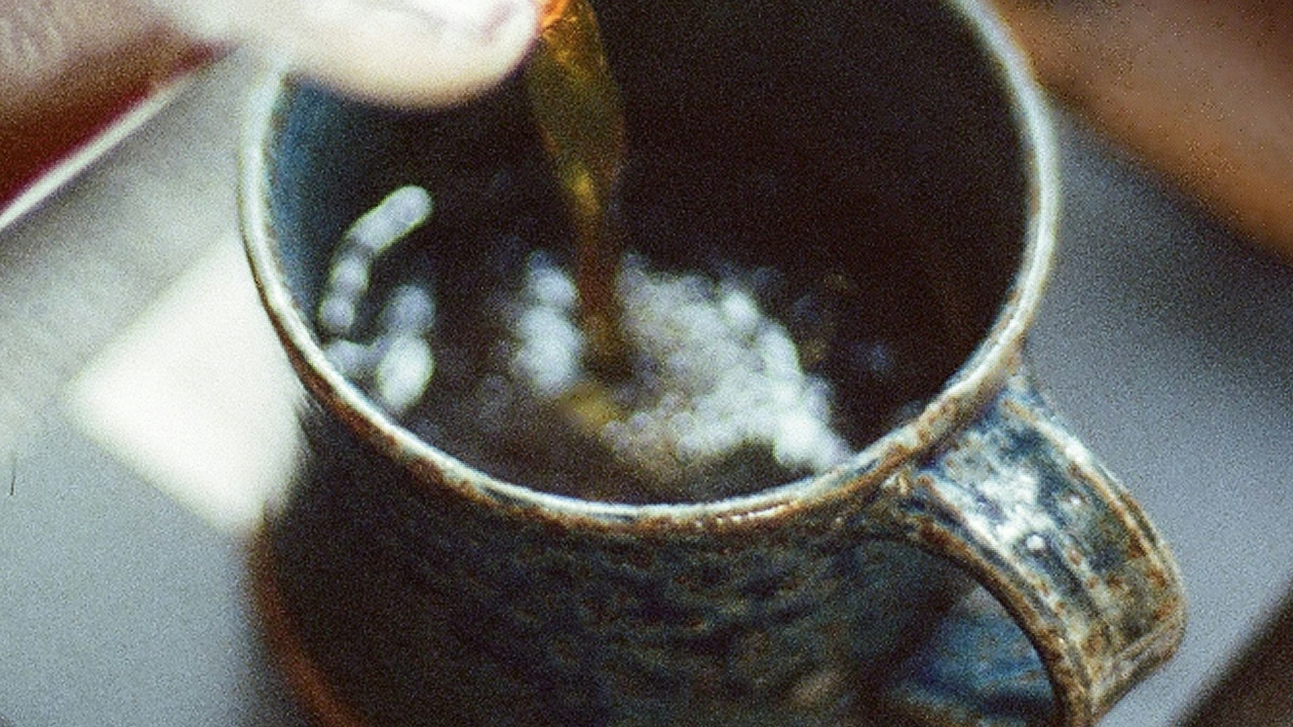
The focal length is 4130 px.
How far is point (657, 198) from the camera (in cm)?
49.2
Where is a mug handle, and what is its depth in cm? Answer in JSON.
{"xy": [1034, 577], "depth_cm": 40.7}
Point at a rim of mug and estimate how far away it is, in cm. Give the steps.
Position in the image: (763, 498)
Edges: (317, 396), (1040, 101)
Size in pixels = sqrt((1040 - 317)**2 + (396 - 101)**2) = 781 px
Physical size ~ 7.9 cm
Depth = focal length * physical size / size in pixels = 4130 * 7.9 / 781 = 41.8 cm
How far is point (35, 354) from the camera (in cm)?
52.6
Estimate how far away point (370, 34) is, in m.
0.449
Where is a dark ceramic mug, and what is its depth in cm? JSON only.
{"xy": [769, 579], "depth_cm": 41.5}
